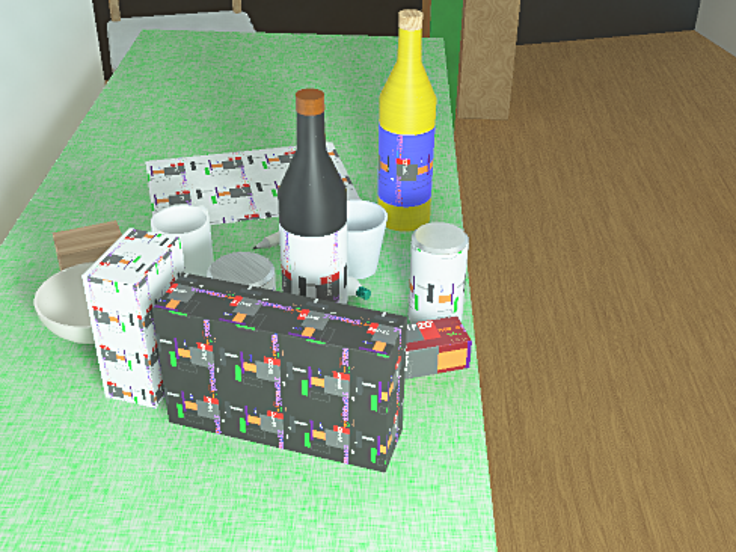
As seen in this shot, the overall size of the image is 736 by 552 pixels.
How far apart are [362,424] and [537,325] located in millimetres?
1595

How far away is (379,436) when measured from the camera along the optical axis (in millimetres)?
909

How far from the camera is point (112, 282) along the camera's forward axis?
92.5 centimetres

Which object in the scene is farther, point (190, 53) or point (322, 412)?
point (190, 53)

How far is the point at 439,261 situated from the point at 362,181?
399 mm

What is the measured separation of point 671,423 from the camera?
7.020 ft

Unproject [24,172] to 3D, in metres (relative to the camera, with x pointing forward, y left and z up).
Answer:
(1.595, 0.579, 0.175)

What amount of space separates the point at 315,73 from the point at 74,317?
2.635 feet

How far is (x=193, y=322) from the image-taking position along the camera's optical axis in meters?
0.899

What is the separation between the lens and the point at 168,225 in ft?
3.940

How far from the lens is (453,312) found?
110.1 centimetres

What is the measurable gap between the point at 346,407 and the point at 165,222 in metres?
0.425

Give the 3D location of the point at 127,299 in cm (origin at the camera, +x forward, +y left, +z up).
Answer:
(93.1, 23.7, -2.3)

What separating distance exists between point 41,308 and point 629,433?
144.4 centimetres

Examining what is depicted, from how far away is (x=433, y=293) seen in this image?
3.538ft

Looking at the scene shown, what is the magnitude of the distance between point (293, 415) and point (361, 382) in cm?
9.4

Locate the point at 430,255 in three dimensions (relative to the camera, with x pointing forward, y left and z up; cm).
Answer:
(105.0, -7.1, 2.3)

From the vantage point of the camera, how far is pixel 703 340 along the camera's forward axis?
238.9 cm

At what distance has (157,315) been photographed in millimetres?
909
